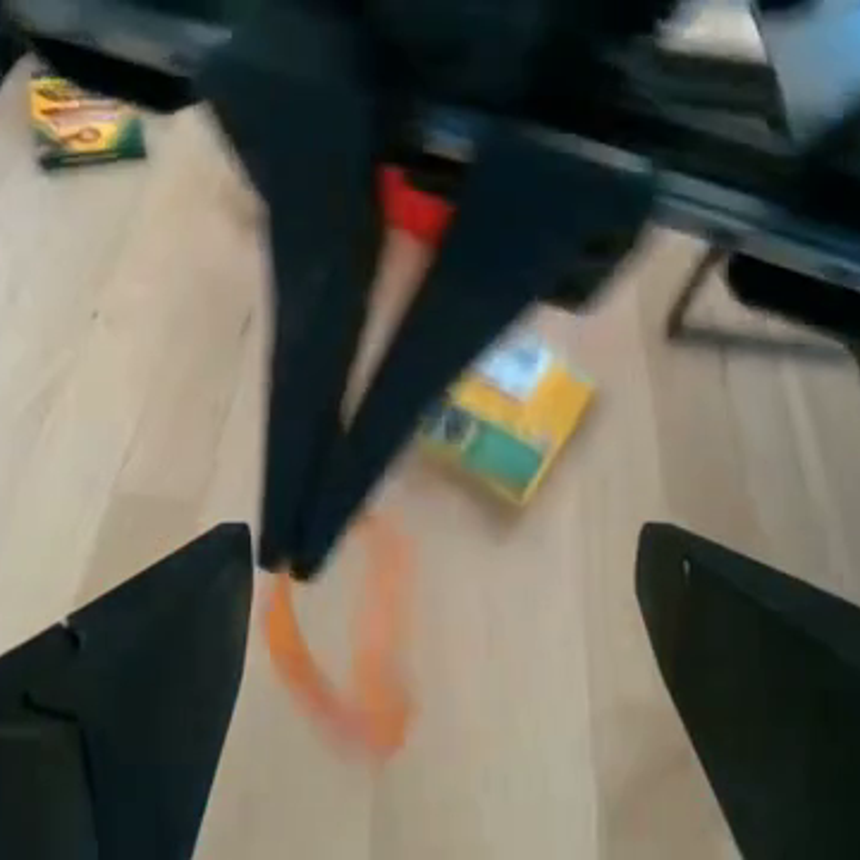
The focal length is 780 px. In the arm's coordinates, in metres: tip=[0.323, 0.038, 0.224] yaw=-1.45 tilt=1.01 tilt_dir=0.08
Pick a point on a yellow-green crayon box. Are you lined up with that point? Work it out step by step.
Yellow-green crayon box: at (498, 428)
Spot straight below the gripper: (374, 850)
Gap right in the image ~ 0.064 m
Gap up in the image ~ 0.199 m
Image right, in the arm's axes = (cos(yaw), sin(yaw)) = (cos(-1.45), sin(-1.45)) = (0.121, -0.993)
Image up, in the arm's axes = (-sin(yaw), cos(yaw)) = (0.993, 0.121)
Move = gap right * image right + gap up * image up = 0.064 * (0.121, -0.993) + 0.199 * (0.993, 0.121) = (0.205, -0.039) m
Target = tip + move = (0.323, 0.038) + (0.205, -0.039) = (0.528, -0.001) m
Length of the move = sqrt(0.205**2 + (-0.039)**2) = 0.209 m
Lined up (within 0.02 m)? 0.209 >= 0.02, so no
